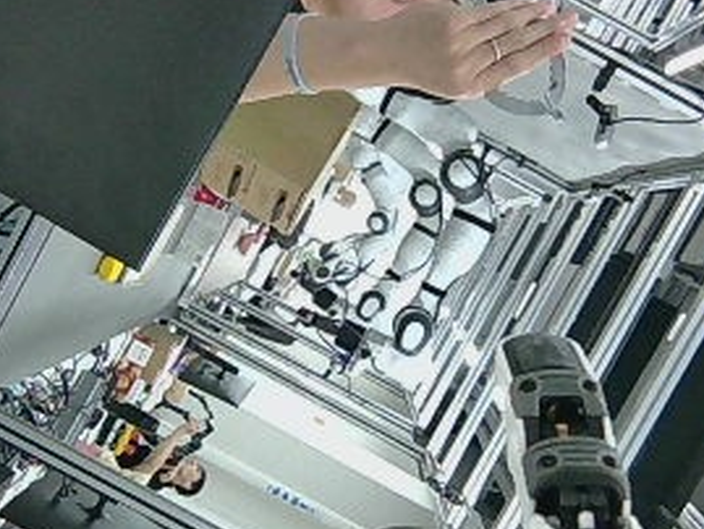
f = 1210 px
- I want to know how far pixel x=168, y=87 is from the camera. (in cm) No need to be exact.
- Measured from the camera, pixel x=168, y=87 is 71 cm away.
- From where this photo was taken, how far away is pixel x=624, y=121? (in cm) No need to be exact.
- Pixel x=624, y=121 is at a depth of 238 cm.
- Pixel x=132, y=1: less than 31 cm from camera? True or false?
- False
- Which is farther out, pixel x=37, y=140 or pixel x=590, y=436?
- Depth comparison of pixel x=37, y=140 and pixel x=590, y=436: the farther is pixel x=37, y=140.
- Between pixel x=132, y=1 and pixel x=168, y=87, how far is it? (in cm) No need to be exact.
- As the crow flies, pixel x=168, y=87 to pixel x=132, y=1 is 6 cm.
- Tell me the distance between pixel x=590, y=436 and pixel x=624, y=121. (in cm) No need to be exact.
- Pixel x=590, y=436 and pixel x=624, y=121 are 227 cm apart.
